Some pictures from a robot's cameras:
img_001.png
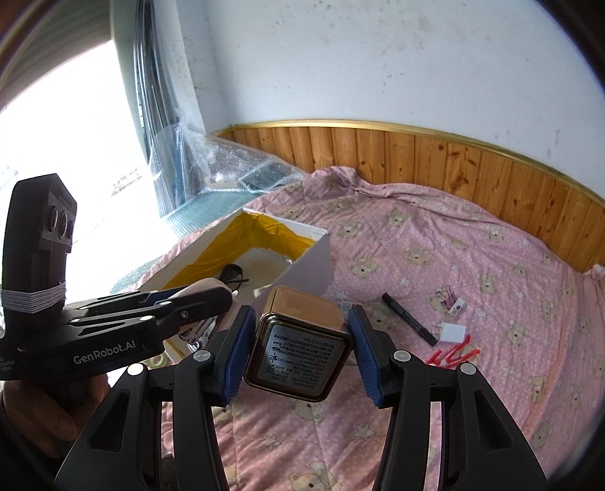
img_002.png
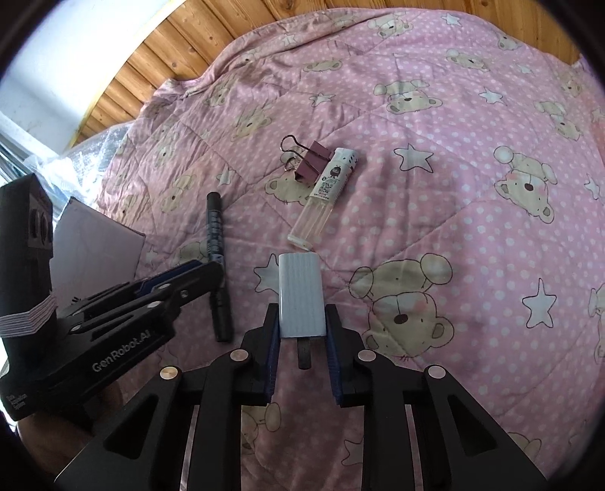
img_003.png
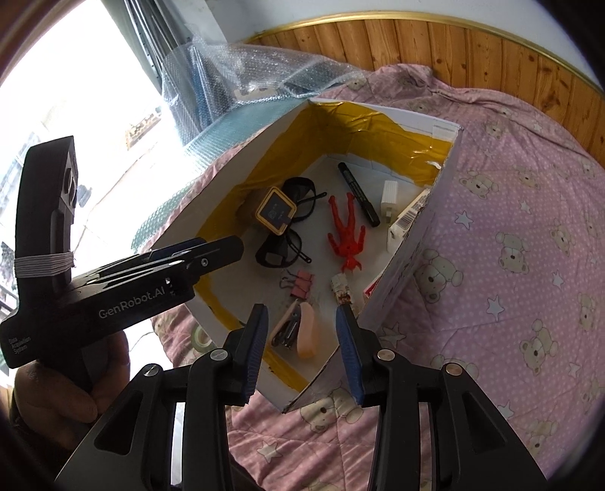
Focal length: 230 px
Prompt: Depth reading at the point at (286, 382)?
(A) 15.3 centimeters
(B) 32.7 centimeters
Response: A

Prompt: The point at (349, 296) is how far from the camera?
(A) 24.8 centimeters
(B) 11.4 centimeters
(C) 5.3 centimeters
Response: A

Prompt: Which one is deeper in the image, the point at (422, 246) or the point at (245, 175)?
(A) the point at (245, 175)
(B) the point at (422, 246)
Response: A

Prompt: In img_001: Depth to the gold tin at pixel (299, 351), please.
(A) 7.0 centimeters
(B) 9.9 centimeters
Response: B

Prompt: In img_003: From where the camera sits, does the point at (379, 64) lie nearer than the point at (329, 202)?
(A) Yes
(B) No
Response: B

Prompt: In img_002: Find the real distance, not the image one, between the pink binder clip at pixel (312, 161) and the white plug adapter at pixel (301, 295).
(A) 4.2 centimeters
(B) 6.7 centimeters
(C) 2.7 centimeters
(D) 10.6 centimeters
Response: D

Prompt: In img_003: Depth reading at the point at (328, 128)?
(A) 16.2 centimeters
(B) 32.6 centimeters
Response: B

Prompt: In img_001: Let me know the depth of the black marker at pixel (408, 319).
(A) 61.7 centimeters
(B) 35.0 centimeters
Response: B

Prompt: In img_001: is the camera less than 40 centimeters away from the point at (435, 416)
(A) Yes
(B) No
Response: A

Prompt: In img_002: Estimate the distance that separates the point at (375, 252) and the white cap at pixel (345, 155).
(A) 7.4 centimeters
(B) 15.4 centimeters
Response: A

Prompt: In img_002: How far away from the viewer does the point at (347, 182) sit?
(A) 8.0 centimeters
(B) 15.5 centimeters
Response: B

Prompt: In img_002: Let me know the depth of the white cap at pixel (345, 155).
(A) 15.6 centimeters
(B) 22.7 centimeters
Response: A

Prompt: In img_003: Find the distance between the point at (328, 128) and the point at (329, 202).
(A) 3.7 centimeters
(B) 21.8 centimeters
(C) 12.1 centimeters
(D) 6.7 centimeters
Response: C

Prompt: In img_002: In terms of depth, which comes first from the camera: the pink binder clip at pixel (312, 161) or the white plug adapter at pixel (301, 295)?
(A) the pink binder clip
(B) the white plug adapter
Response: B

